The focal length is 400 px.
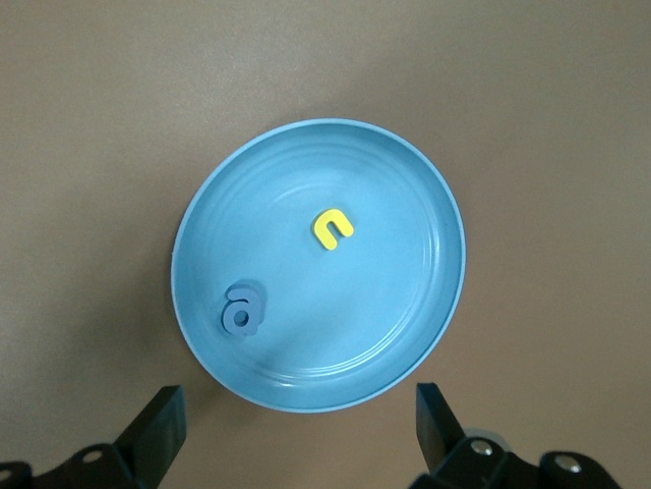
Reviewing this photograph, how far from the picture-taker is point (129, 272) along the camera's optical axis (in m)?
0.244

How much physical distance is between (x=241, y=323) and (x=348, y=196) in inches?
4.39

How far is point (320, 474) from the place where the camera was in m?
0.317

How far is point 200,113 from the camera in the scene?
9.29 inches

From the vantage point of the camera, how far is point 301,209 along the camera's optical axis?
0.260m

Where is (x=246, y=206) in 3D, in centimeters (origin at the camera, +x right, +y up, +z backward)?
(-5.1, 2.5, -25.0)

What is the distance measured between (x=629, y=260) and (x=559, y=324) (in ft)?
0.291

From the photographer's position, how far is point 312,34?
0.798 ft

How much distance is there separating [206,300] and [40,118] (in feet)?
0.451

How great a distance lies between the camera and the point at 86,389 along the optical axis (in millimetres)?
253

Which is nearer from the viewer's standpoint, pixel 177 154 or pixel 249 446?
pixel 177 154

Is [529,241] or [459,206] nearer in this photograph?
[459,206]

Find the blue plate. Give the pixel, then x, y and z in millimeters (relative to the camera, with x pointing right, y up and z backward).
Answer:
[407,336], at (60, -68, -295)

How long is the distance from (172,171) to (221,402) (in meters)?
0.164

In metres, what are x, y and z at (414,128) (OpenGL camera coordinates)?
(0.061, 0.082, -0.274)

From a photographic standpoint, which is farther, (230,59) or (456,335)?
(456,335)

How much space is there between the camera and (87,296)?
24.1cm

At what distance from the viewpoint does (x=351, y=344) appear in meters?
0.290
